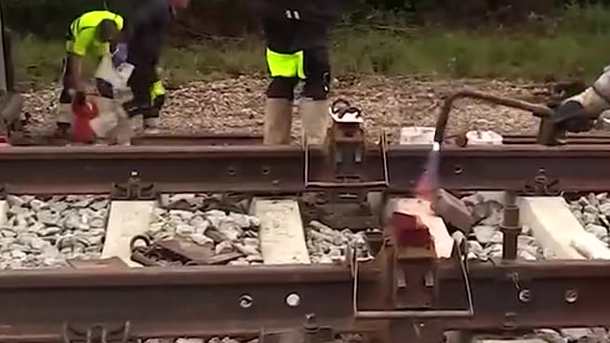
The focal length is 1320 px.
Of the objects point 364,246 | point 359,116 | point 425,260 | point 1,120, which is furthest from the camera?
point 1,120

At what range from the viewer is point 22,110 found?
11.5 metres

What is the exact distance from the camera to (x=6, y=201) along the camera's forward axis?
6.56 metres

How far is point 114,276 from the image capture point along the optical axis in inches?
170

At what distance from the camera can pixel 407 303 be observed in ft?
13.7

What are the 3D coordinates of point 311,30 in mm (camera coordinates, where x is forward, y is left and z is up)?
(7869, -37, 842)

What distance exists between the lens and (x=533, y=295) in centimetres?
435

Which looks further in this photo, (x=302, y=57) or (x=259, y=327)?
(x=302, y=57)

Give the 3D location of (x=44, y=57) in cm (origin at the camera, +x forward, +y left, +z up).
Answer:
(1548, 300, 132)

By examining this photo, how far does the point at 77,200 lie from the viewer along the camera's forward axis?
22.0 feet

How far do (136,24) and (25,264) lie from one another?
523 cm

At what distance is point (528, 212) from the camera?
6.25 meters

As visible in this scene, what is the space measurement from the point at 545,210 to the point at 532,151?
1.95 feet

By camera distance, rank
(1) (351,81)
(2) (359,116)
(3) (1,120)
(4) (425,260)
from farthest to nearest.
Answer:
(1) (351,81), (3) (1,120), (2) (359,116), (4) (425,260)

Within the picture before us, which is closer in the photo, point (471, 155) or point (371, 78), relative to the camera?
point (471, 155)

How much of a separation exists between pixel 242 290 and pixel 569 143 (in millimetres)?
3545

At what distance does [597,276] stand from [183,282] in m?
1.38

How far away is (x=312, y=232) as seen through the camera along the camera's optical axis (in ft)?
20.2

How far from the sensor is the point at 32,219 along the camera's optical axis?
6.36 m

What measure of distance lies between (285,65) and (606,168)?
2.18m

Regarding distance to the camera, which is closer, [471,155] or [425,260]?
[425,260]

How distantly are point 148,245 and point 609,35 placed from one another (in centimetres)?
1207

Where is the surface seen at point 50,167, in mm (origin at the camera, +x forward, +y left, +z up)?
(6749, 1277, 18)
